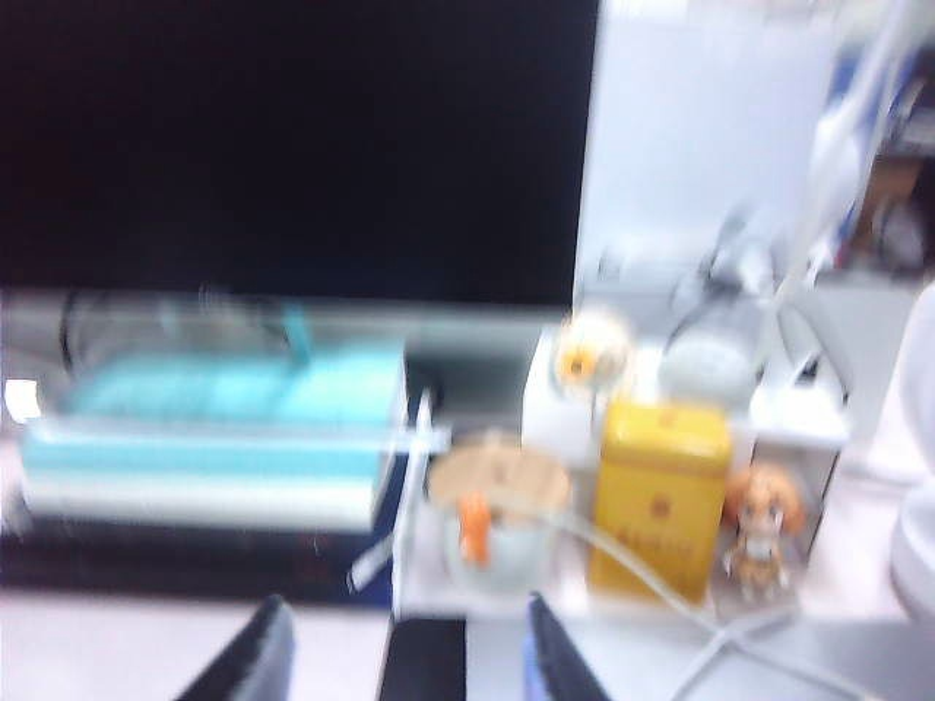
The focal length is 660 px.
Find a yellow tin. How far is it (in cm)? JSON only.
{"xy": [663, 451], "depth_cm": 44.5}
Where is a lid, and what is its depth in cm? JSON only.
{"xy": [690, 434], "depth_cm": 45.4}
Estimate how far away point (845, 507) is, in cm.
61.6
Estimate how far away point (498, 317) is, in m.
0.50
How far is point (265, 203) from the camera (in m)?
0.47
